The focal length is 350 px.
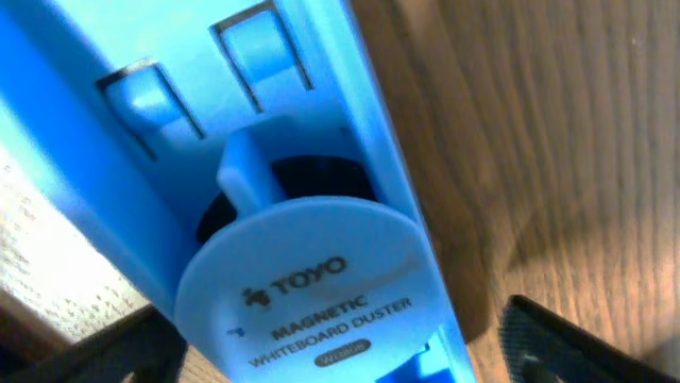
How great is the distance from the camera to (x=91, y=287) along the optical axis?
8.8 cm

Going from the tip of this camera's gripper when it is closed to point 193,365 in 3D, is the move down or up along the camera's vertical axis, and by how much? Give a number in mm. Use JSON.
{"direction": "down", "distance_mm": 21}

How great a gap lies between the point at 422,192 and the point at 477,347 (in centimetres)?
7.5

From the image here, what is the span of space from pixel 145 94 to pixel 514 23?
7.5 centimetres

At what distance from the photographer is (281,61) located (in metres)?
0.062

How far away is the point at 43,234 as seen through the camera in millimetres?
79

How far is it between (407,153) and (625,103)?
58 mm

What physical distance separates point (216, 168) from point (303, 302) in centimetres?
3.1

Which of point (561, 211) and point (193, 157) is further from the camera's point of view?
point (561, 211)

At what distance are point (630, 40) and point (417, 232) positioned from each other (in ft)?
0.230

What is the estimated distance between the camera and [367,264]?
0.062 m

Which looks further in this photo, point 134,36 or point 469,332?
point 469,332

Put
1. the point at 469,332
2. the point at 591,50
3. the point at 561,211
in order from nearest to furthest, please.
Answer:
the point at 591,50
the point at 561,211
the point at 469,332

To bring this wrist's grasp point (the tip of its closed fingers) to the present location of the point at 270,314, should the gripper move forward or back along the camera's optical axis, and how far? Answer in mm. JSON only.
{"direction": "back", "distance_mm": 31}

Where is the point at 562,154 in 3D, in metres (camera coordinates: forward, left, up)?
(0.091, -0.058, 0.010)

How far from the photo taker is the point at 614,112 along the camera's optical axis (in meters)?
0.087

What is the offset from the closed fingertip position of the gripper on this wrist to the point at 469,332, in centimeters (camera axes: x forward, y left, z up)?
(2.7, -4.6, -1.6)

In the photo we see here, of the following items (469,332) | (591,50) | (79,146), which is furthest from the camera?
(469,332)

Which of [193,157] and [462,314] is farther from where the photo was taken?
[462,314]

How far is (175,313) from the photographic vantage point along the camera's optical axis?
61 millimetres

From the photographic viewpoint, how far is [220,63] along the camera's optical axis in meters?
0.061

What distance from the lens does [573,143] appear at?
90mm

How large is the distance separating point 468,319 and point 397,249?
0.074m

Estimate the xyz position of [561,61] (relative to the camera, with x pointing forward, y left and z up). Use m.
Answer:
(0.078, -0.050, 0.030)

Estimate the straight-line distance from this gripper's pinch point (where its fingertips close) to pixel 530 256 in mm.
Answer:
63

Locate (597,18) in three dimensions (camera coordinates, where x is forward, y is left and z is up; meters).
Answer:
(0.075, -0.056, 0.038)

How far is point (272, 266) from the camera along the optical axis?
0.059 m
